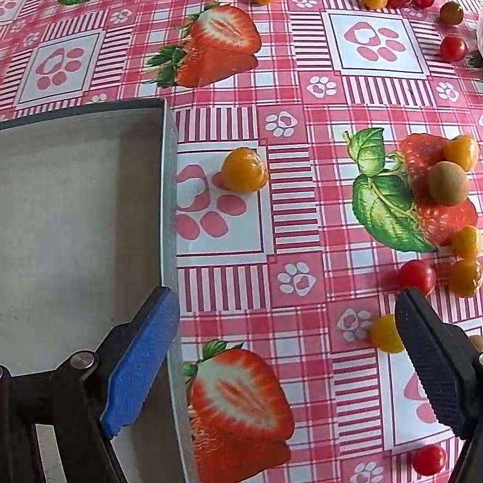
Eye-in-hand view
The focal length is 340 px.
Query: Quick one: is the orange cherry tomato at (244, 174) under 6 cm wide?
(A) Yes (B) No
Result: A
